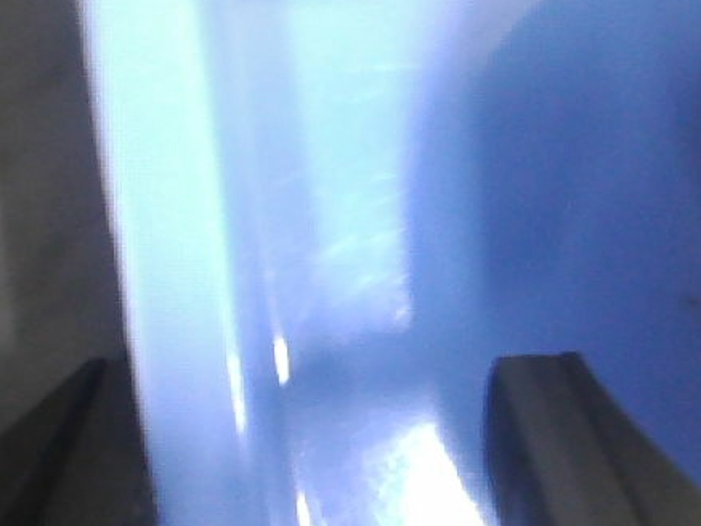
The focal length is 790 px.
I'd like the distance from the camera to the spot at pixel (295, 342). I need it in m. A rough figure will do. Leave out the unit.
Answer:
0.15
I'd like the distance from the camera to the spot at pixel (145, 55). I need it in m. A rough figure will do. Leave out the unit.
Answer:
0.11
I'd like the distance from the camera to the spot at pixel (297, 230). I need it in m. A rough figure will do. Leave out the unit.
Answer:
0.15
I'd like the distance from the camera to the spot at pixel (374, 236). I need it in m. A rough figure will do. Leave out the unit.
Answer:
0.15
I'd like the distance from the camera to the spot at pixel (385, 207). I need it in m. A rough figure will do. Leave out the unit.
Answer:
0.15
